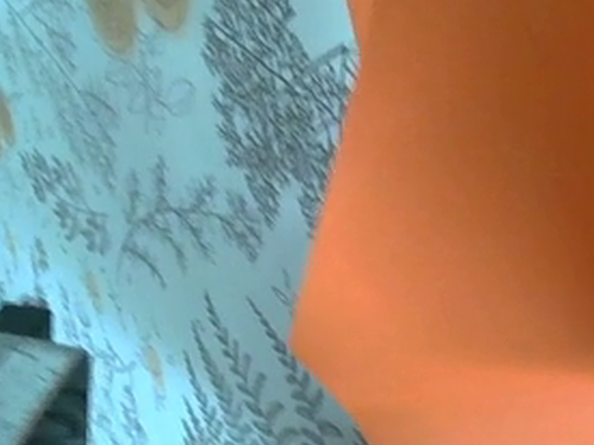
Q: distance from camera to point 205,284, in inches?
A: Approximately 9.7 inches.
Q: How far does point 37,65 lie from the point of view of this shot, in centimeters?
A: Maybe 33.3 centimeters.
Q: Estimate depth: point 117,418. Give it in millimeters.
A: It's about 374 millimeters away.
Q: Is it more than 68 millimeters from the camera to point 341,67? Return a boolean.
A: True
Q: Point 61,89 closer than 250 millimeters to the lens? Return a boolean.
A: False
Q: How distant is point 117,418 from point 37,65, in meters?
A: Approximately 0.149 meters.
